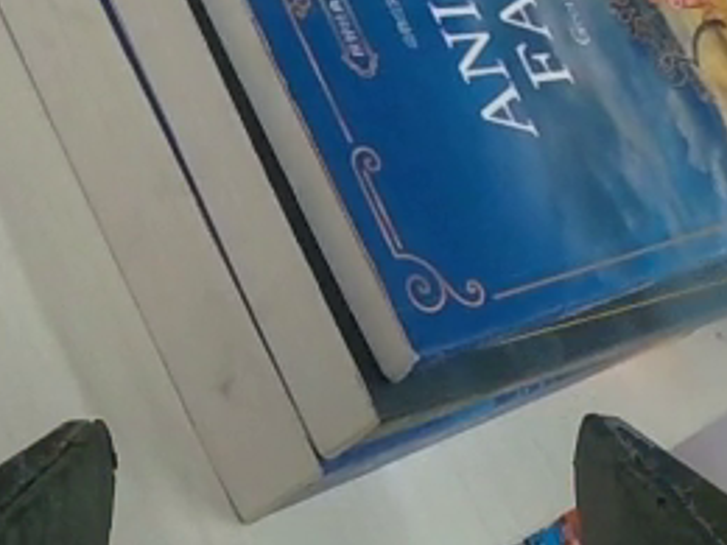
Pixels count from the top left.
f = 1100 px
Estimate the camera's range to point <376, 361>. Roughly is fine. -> 19 cm
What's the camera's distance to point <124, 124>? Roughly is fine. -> 21 cm
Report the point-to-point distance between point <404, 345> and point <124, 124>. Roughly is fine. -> 7 cm
